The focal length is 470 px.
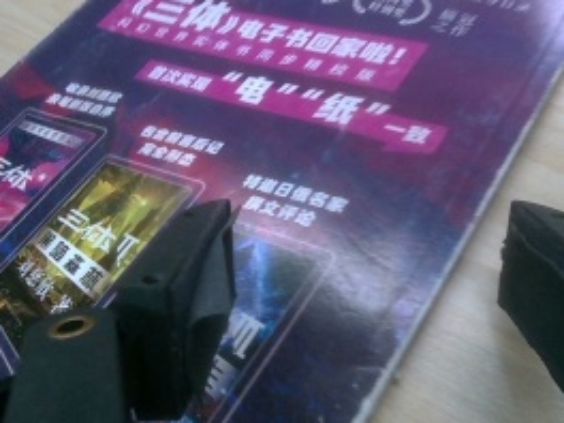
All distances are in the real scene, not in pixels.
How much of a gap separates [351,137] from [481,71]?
1.79 inches

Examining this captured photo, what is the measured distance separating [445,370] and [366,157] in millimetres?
60

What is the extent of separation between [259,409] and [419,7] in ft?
0.444

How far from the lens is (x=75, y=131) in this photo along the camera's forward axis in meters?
0.168

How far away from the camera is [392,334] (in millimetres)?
107

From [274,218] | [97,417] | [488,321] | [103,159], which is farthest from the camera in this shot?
[103,159]

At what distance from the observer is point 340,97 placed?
14.4 centimetres

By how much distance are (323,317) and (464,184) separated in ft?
0.167

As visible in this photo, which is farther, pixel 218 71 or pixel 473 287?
pixel 218 71

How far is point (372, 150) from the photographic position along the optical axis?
132 mm

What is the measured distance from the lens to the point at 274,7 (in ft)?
0.570

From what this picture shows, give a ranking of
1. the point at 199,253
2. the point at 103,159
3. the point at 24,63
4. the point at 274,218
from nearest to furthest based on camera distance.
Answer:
the point at 199,253 → the point at 274,218 → the point at 103,159 → the point at 24,63

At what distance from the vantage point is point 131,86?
0.173 m

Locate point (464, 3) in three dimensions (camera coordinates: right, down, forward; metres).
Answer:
(0.062, -0.071, 0.150)

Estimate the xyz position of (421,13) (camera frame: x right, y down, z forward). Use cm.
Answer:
(4.8, -6.8, 15.3)

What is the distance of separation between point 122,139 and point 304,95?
0.206ft

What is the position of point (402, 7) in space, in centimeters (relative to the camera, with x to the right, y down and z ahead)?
(4.2, -7.1, 15.7)

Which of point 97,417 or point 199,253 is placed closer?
point 97,417

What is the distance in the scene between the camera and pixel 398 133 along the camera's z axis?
132 mm

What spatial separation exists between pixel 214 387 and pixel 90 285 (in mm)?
48

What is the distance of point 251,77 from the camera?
15.9 cm

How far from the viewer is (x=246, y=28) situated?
0.563 feet

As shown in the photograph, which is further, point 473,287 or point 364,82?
point 364,82
